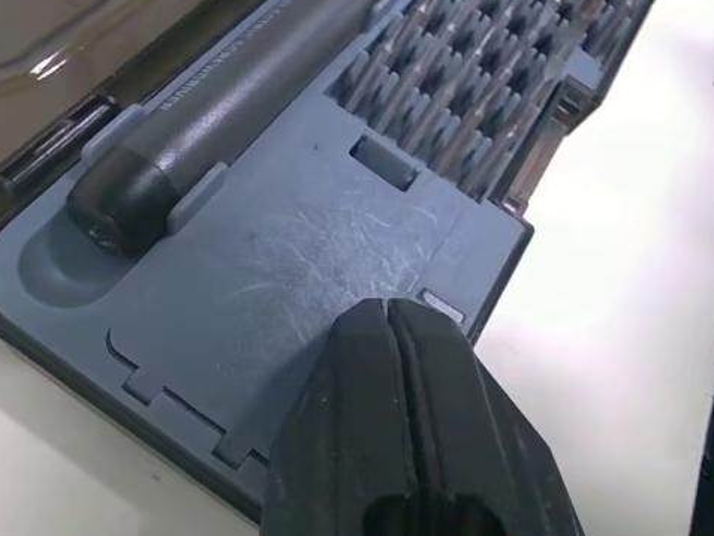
Tell me the distance between the camera and point x=71, y=220. I need it in mm. Just the number. 101
Are the camera and point x=102, y=518 less than 60 mm apart? No
Estimate the real-world distance between point x=246, y=77 and point x=47, y=325. I need it in mm. Just the number. 60
Compute the depth of point x=334, y=199 in camera coordinates. I need it in mm. Just the number. 118
Where along the depth axis is point x=418, y=51, counting from the camera in mm? Just the number. 142
Relative to the camera, is point x=47, y=325 nearer than point x=309, y=65? Yes
depth of point x=246, y=77
I need it in mm. Just the number. 117
